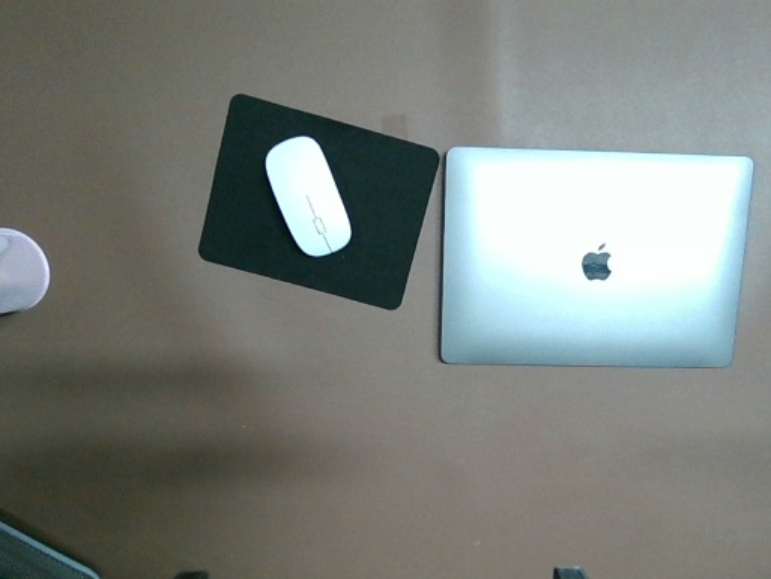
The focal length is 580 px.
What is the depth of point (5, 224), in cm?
57.0
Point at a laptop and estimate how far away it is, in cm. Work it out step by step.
Position in the image: (588, 257)
Opposite edges: (444, 255), (742, 263)
Size in the image = √((742 - 444)² + (263 - 255)²) = 298 px
Actual size ≈ 30.2 cm
Depth = focal length × actual size / size in the image = 580 × 30.2 / 298 = 58.8 cm
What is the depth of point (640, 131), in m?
0.567
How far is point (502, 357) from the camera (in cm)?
59.9
